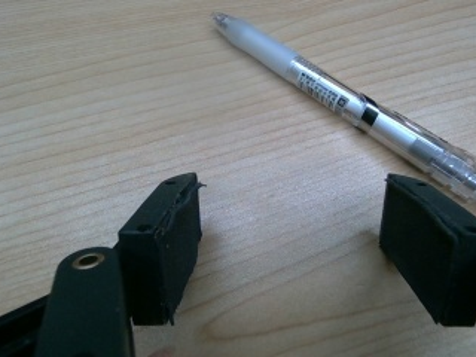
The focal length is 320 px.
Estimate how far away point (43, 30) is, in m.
0.16
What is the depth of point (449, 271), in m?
0.07
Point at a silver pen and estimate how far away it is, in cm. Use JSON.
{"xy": [455, 168], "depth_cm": 11.2}
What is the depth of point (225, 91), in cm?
14.1
